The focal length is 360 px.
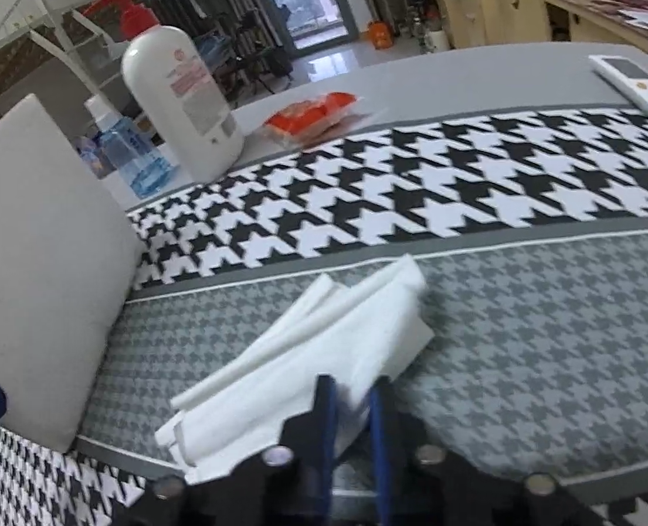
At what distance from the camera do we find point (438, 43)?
2.120 metres

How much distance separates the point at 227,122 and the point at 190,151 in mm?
46

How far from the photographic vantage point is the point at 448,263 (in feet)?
0.507

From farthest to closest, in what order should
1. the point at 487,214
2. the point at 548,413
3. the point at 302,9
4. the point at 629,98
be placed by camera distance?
1. the point at 302,9
2. the point at 629,98
3. the point at 487,214
4. the point at 548,413

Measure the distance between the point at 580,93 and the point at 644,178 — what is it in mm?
114

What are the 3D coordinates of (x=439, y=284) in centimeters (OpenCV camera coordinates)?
(5.0, 0.9, 14.9)

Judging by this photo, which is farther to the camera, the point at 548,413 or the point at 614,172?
the point at 614,172

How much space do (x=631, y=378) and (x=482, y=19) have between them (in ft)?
5.478

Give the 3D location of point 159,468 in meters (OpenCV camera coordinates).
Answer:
(-0.082, 0.096, 0.139)

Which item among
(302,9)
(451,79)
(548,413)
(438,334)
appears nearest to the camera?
(548,413)

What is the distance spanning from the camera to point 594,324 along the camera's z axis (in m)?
0.109

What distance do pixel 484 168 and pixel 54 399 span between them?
0.293 m

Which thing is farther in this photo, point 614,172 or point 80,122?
point 80,122

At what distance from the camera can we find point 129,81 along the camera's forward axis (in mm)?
223

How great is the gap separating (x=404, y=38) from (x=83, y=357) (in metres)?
3.469

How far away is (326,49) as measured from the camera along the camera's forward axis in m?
3.293

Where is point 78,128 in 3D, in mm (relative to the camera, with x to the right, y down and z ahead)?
(-2095, -1182, 2376)

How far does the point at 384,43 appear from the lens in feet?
8.849

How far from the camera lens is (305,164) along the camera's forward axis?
10.11 inches

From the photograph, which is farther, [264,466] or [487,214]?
[487,214]

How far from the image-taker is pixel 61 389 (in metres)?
0.170

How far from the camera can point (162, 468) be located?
13.9 cm

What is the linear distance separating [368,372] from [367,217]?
0.103 m
